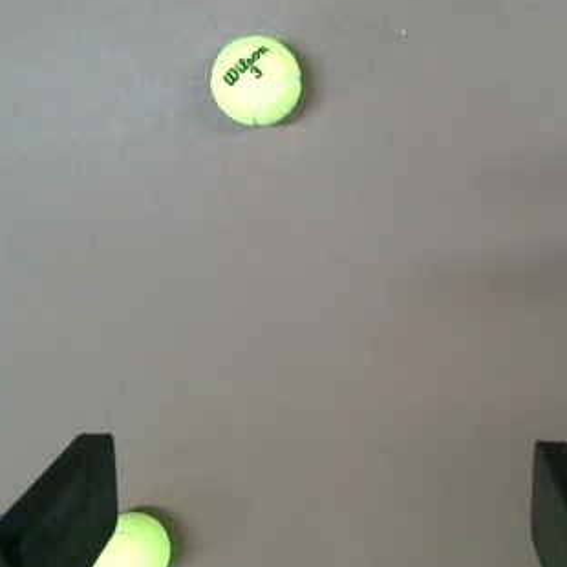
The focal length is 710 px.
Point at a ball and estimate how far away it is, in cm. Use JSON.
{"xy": [256, 85], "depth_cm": 52.3}
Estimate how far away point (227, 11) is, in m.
0.575
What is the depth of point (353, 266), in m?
0.604
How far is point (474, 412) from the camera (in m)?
0.622
